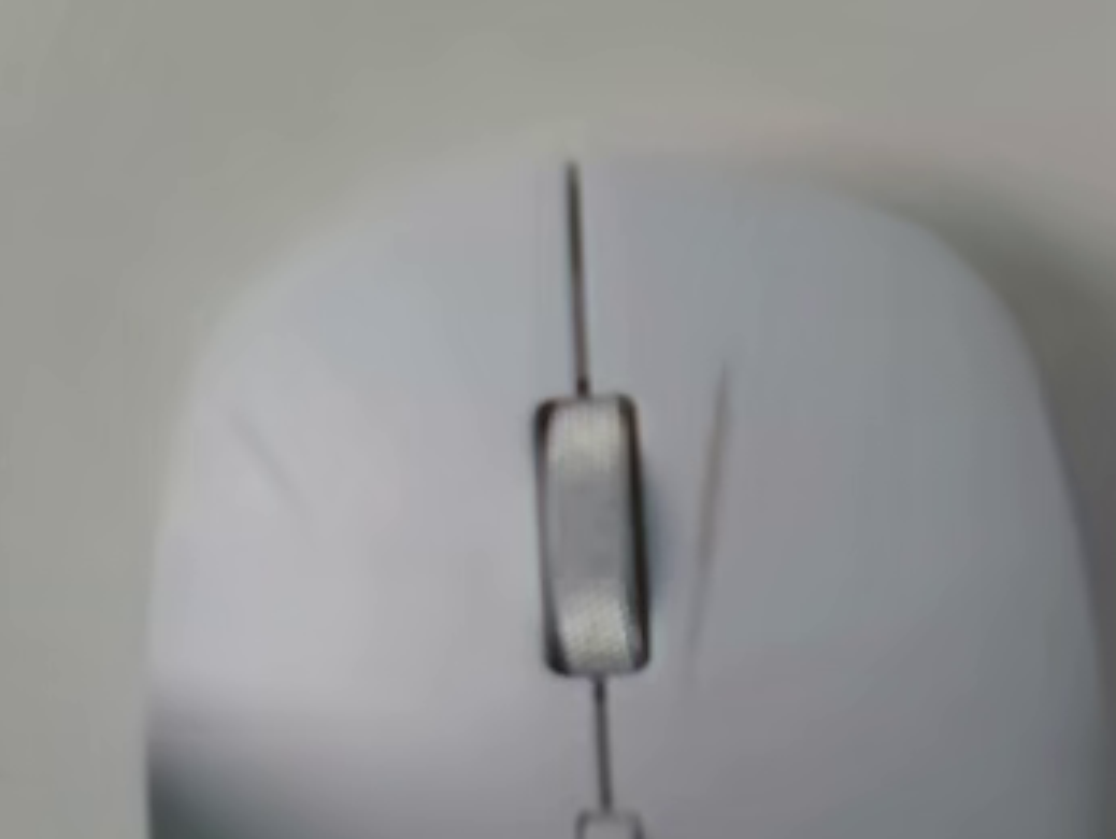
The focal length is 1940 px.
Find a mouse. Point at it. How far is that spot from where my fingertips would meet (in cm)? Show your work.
Where the fingertips would meet: at (684, 779), depth ≈ 12.0 cm
Mouse: at (627, 679), depth ≈ 12.3 cm
Ahead = object depth - fingertip depth = 12.3 - 12.0 = 0.3 cm
Right of the fingertips ≈ -0.3 cm
Down from the fingertips ≈ -0.5 cm
Straight-line distance = √(ahead² + right² + down²) = √(0.3² + (-0.3)² + (-0.5)²) = 0.7 cm
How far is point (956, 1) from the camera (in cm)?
14.4
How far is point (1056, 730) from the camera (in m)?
0.124
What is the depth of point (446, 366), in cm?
12.4
